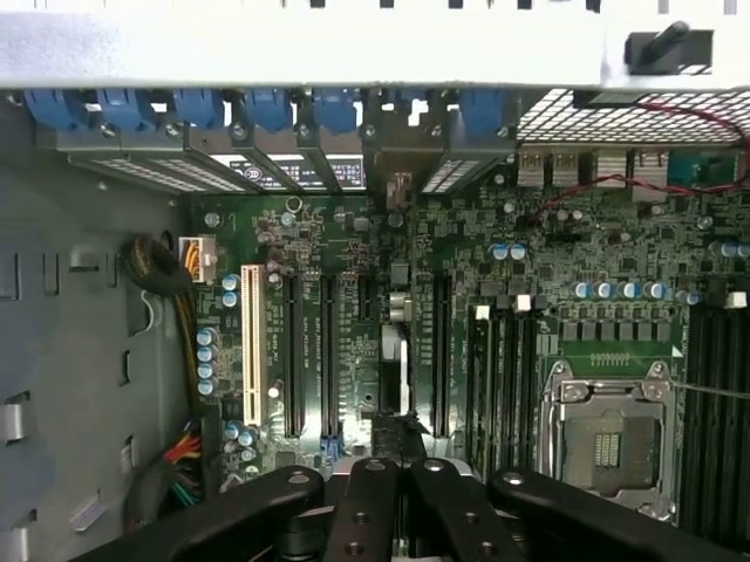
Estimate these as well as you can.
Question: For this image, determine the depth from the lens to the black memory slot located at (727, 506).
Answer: about 10.2 inches

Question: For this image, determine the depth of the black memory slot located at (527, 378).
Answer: about 10.1 inches

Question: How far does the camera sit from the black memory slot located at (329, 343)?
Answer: about 10.1 inches

